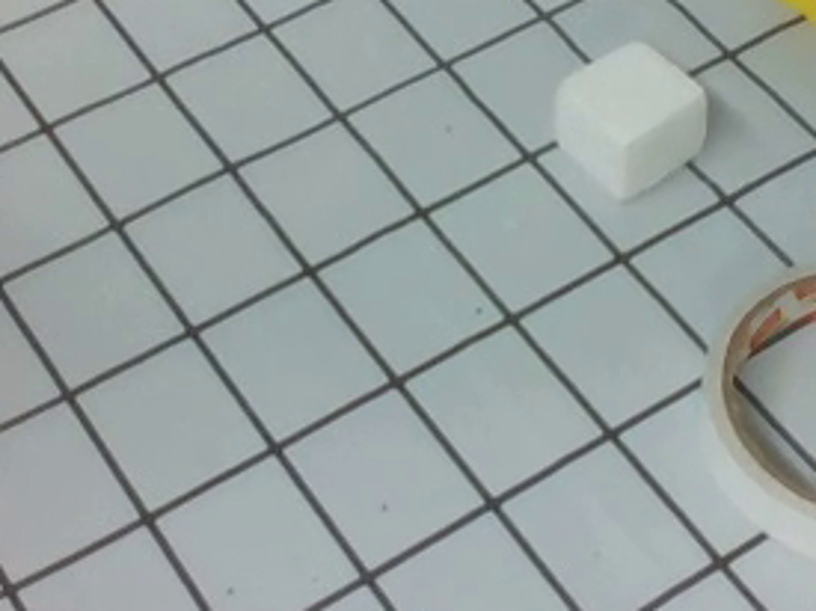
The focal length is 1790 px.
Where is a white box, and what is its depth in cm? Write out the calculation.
Location: (627, 111)
Opposite edges: (583, 68), (680, 165)
Apparent span = sqrt((680 - 583)^2 + (165 - 68)^2) = 137 px
Actual span: about 4.1 cm
Depth = focal length * actual span / apparent span = 1790 * 4.1 / 137 = 53.6 cm
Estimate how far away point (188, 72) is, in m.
0.580
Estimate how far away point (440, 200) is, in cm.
54.5
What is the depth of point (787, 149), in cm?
55.6
